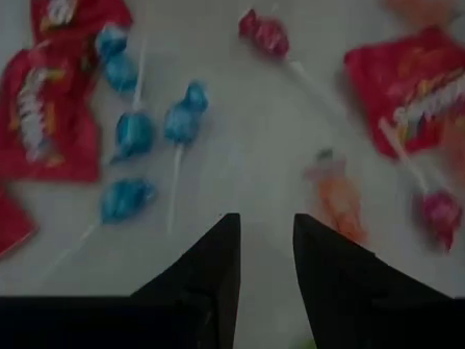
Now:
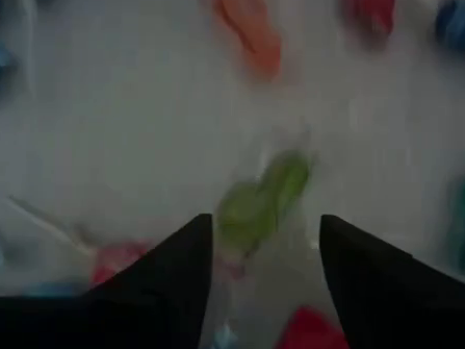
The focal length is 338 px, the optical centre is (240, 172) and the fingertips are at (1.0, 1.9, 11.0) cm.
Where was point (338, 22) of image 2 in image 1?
[410, 223]
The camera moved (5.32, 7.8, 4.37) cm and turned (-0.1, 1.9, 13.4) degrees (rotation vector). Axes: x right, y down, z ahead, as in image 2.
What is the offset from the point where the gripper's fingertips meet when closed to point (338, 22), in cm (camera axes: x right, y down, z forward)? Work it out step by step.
In image 1: (410, 223)
Lens distortion: small
With the camera's turn undone = (410, 223) rotated by (0.1, -1.9, -13.4) degrees = (403, 183)
Disparity in y = 183 − 22 = 161 px
Pixels from centre = 183 − 172 = 11 px
Depth = (focal length × move down − pixels from centre × move ahead) ÷ disparity = (338 × 7.8 − 11 × 4.37) ÷ 161 = (2636.4 − 48.07) ÷ 161 = 2588.33 ÷ 161 = 16.1 cm
Right of the camera = (x − centre x) × depth ÷ focal length = (338 − 240) × 16.1 ÷ 338 = 4.7 cm
Down from the camera = (y − centre y) × depth ÷ focal length = (22 − 172) × 16.1 ÷ 338 = -7.1 cm
Offset = (right, down, depth) − fingertips = (4.7, -7.1, 16.1) − (1.0, 1.9, 11.0) = (3.7, -9.0, 5.1) cm
Between the fingers? no
